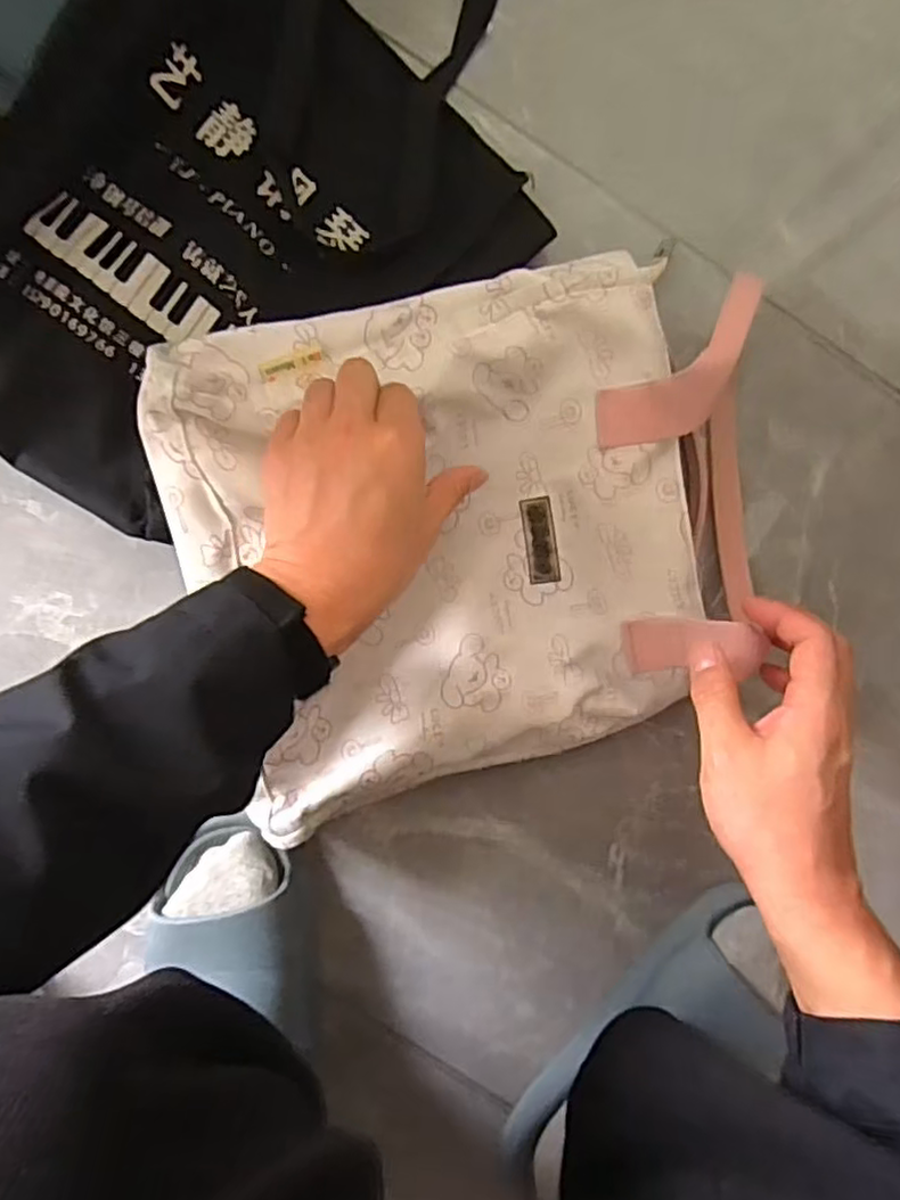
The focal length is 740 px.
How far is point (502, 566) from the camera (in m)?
0.414
